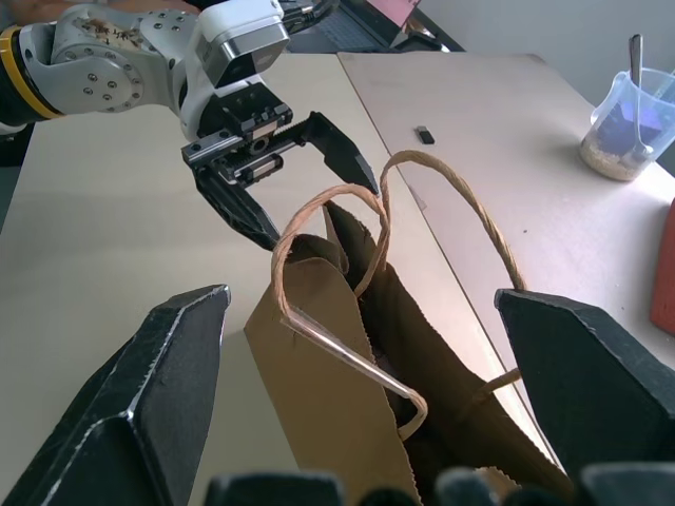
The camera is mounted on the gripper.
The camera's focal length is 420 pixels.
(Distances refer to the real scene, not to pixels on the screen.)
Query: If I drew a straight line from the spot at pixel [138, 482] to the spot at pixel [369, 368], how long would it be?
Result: Around 0.12 meters.
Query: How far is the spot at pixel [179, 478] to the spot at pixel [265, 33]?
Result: Around 0.22 meters.
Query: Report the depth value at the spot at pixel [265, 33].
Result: Around 0.22 meters.
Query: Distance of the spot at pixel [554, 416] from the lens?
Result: Around 0.08 meters.
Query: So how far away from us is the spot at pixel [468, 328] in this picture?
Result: Around 0.37 meters.
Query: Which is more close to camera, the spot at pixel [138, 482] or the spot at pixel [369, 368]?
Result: The spot at pixel [138, 482].
